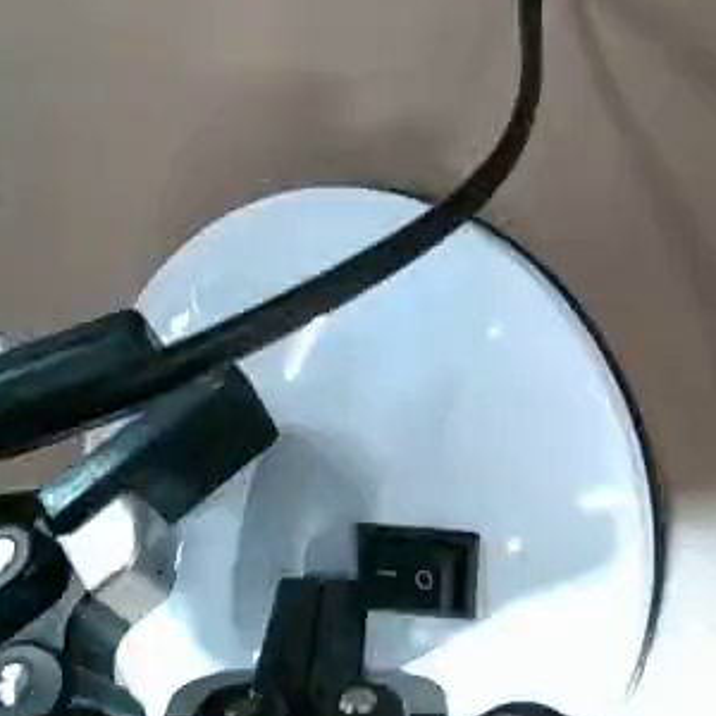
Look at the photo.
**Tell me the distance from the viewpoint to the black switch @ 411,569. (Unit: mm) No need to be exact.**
183 millimeters

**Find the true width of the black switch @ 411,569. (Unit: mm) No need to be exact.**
16 millimeters

